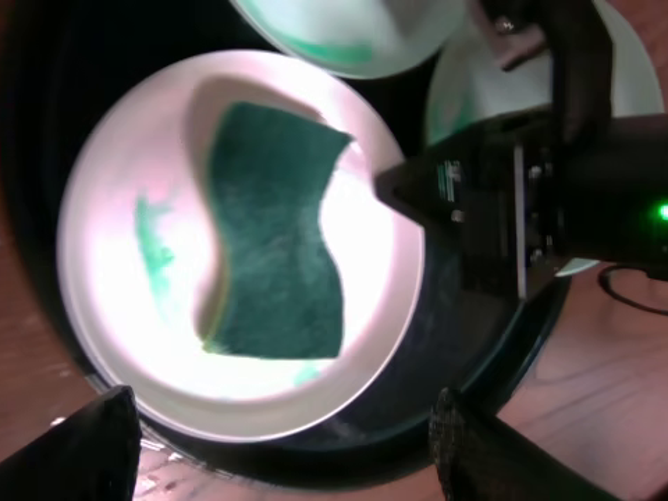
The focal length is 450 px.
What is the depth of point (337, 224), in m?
0.252
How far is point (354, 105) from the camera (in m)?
0.237
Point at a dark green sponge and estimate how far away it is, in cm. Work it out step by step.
Position in the image: (277, 150)
Opposite edges: (271, 358), (280, 111)
Span in pixels = sqrt((280 - 271)**2 + (358 - 111)**2) = 247 px
True span ~ 11.1 cm
Distance = focal length * true span / span in pixels = 450 * 11.1 / 247 = 20.2 cm
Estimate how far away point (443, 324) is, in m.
0.292
